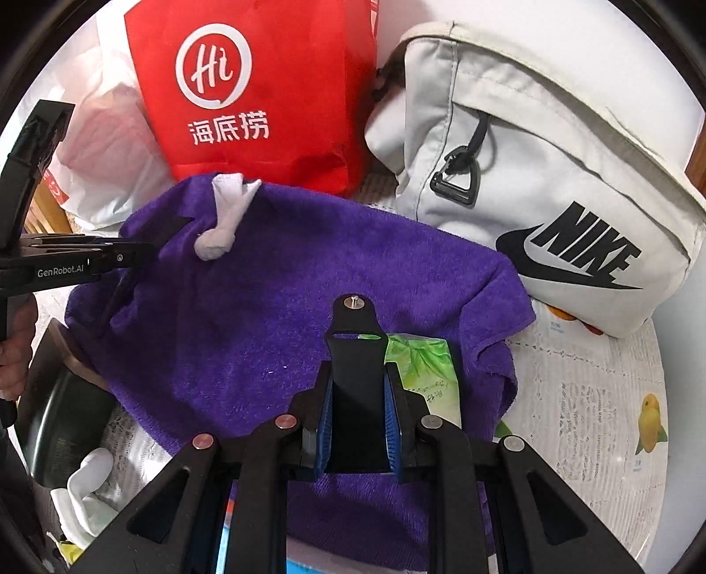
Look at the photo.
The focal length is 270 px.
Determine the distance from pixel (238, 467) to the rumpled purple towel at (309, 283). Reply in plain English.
The direct distance between pixel (238, 467) and the rumpled purple towel at (309, 283) works out to 15 centimetres.
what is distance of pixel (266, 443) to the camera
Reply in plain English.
Along the camera's viewing axis, pixel (266, 443) is 6 centimetres out.
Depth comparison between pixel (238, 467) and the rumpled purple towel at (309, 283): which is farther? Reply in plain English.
Of the pair pixel (238, 467) and the rumpled purple towel at (309, 283), the one farther out is the rumpled purple towel at (309, 283).
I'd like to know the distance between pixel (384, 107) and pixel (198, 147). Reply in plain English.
The 3D distance between pixel (384, 107) and pixel (198, 147) comes to 19 centimetres.
